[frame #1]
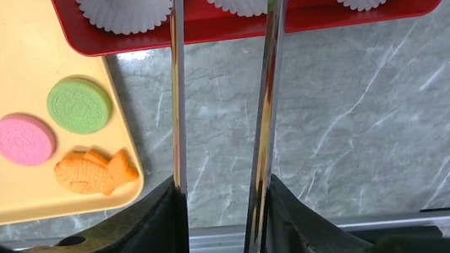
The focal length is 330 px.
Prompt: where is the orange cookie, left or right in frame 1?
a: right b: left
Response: b

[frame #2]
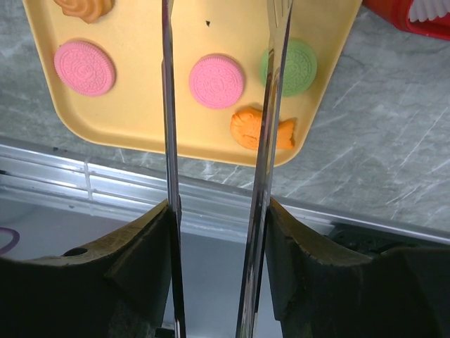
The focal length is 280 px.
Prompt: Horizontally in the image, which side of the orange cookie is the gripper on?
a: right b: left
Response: a

